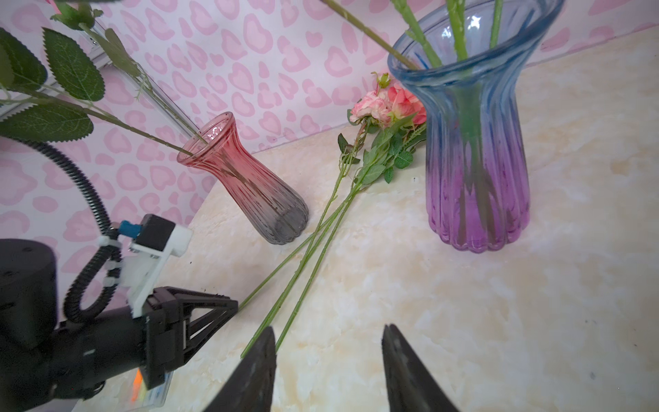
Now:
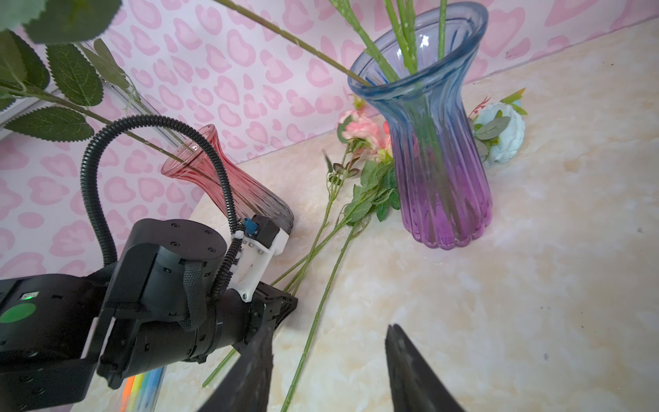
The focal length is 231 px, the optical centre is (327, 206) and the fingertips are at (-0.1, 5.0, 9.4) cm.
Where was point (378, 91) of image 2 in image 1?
[426, 75]
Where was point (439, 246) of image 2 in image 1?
[468, 249]
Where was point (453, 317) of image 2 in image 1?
[484, 326]
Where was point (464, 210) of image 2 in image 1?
[501, 212]
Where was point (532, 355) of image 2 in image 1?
[575, 372]
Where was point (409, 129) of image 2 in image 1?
[452, 121]
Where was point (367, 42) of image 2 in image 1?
[410, 22]
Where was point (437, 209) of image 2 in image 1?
[472, 210]
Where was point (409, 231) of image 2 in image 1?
[436, 231]
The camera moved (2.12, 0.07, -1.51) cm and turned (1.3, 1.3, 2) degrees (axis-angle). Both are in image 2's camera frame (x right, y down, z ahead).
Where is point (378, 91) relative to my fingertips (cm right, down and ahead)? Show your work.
Same point in image 1: (426, 75)
Lens distortion: small
Without the rotation = (426, 75) rotated by (-1.3, -1.3, -2) degrees = (414, 80)
Parallax in x = 414 - 378 = 36 px
Pixels from centre = 414 - 327 = 87 px
Depth = (focal length × move right - pixels from centre × move ahead) / parallax = (231 × 2.12 - 87 × (-1.51)) / 36 = (489.72 - (-131.37)) / 36 = 621.09 / 36 = 17.3 cm
Right of the camera ≈ 3.8 cm
Down from the camera ≈ -8.1 cm
Offset = (right, down, depth) - fingertips = (3.8, -8.1, 17.3) - (-0.1, 5.0, 9.4) = (3.9, -13.1, 7.9) cm
Would the fingertips close on that exact spot? no
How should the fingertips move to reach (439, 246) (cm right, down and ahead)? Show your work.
Same point in image 1: (468, 249)
Lens distortion: small
Without the rotation = (468, 249) rotated by (-1.3, -1.3, -2) degrees = (463, 249)
Parallax in x = 463 - 439 = 24 px
Pixels from centre = 463 - 327 = 136 px
Depth = (focal length × move right - pixels from centre × move ahead) / parallax = (231 × 2.12 - 136 × (-1.51)) / 24 = (489.72 - (-205.36)) / 24 = 695.08 / 24 = 29.0 cm
Right of the camera ≈ 14.0 cm
Down from the camera ≈ 4.7 cm
Offset = (right, down, depth) - fingertips = (14.0, 4.7, 29.0) - (-0.1, 5.0, 9.4) = (14.1, -0.3, 19.6) cm
Would the fingertips close on that exact spot? no
